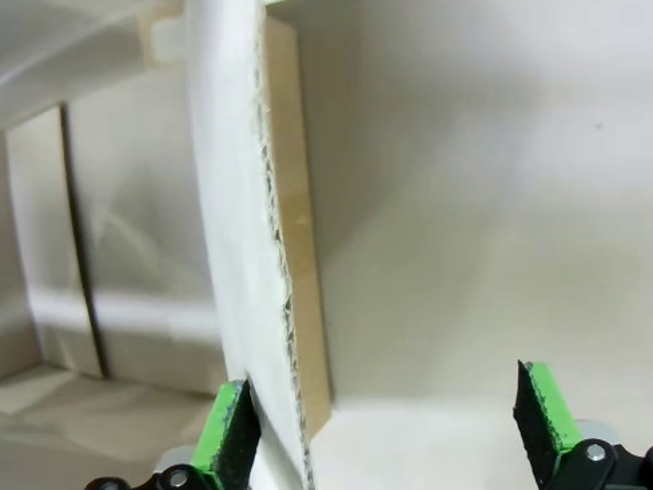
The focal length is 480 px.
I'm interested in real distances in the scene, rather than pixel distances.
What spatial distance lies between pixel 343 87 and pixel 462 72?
7.0cm

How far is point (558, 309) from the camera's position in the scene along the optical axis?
242 mm

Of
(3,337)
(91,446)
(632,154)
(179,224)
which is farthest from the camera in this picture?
(3,337)

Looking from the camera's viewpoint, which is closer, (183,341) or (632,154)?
(632,154)

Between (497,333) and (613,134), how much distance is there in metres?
0.128

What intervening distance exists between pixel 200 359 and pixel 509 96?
27.6 cm

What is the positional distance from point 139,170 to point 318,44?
0.162 metres

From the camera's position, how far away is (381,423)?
0.300 meters

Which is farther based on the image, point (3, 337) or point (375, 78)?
point (3, 337)

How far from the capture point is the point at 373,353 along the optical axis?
0.294 meters

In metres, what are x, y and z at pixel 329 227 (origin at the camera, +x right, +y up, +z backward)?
(0.002, 0.011, -0.293)

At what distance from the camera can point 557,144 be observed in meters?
0.230

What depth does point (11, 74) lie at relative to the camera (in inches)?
10.38

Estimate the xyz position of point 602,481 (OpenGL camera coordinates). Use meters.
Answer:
(0.054, -0.046, -0.076)

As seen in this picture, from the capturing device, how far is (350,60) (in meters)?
0.269

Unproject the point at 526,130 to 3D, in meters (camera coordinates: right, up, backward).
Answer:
(0.104, 0.062, -0.236)

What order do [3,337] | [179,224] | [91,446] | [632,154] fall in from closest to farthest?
[632,154], [91,446], [179,224], [3,337]

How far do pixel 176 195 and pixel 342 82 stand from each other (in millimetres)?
141

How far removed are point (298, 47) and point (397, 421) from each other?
0.798 ft

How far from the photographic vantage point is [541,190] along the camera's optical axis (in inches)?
9.34

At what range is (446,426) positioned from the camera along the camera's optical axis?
281 millimetres

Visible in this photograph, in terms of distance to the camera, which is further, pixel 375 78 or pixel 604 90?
pixel 375 78

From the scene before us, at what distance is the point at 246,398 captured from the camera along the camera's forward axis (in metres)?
0.132
